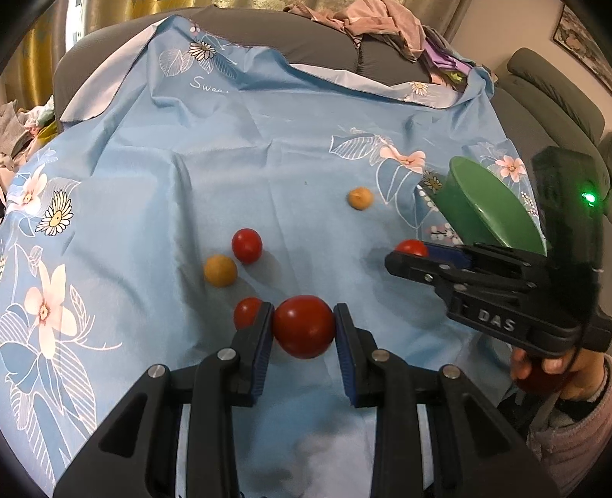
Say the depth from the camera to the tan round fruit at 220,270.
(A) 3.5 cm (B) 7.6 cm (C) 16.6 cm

C

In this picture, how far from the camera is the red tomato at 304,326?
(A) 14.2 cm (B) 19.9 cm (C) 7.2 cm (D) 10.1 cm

D

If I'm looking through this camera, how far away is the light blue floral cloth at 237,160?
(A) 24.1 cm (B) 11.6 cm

A

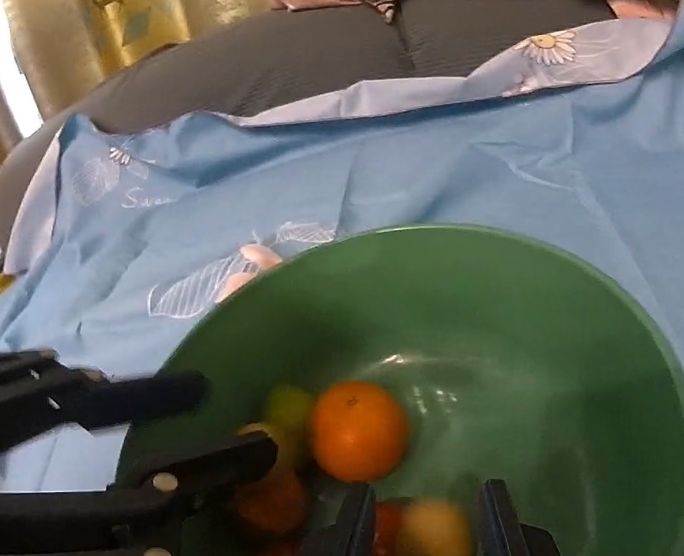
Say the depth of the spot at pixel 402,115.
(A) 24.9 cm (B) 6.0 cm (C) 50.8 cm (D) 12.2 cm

C

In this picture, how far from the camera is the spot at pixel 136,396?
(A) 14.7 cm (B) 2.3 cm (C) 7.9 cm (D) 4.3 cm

A

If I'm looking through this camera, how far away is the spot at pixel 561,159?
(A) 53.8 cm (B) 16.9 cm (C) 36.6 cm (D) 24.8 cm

C

